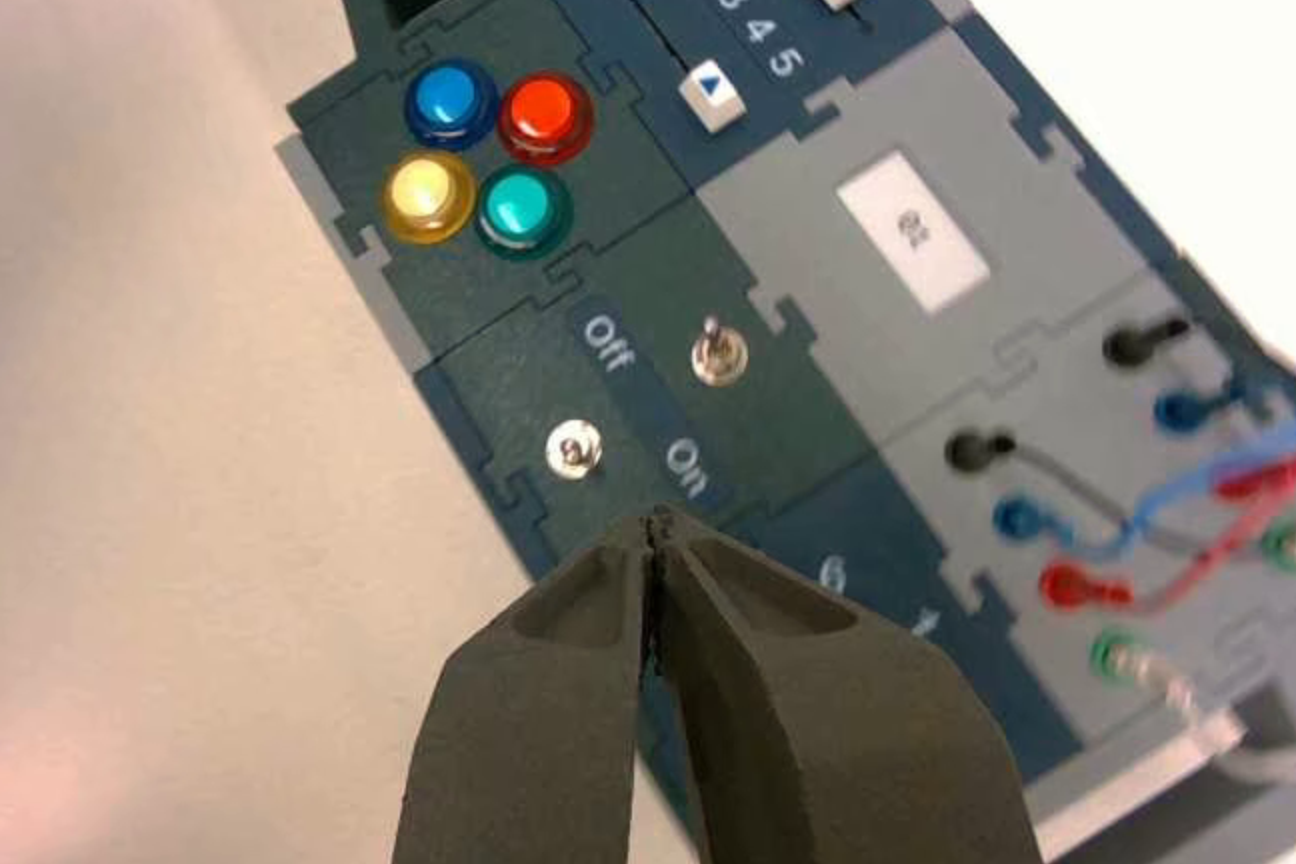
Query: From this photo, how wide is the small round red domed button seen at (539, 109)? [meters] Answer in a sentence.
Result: The width of the small round red domed button seen at (539, 109) is 0.032 meters.
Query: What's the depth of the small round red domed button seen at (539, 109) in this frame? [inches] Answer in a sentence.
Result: The distance between the lens and the small round red domed button seen at (539, 109) is 11.1 inches.
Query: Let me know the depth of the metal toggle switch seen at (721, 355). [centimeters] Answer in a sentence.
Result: The distance from the camera to the metal toggle switch seen at (721, 355) is 26.8 centimeters.
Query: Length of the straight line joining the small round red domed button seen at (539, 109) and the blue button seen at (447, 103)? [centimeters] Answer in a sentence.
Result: The vector from the small round red domed button seen at (539, 109) to the blue button seen at (447, 103) has a length of 3.2 centimeters.
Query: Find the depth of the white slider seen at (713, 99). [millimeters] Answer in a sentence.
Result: The white slider seen at (713, 99) has a depth from the camera of 268 millimeters.
